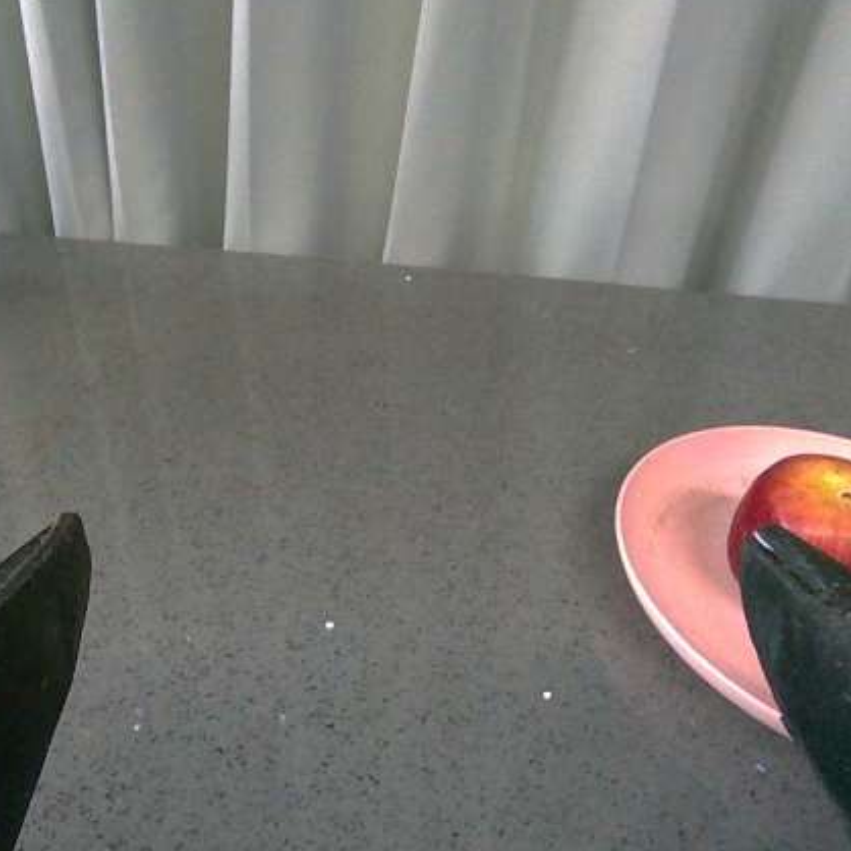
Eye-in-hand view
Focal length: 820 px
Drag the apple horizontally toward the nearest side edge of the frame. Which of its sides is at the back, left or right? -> left
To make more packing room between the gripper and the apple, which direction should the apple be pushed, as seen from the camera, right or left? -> right
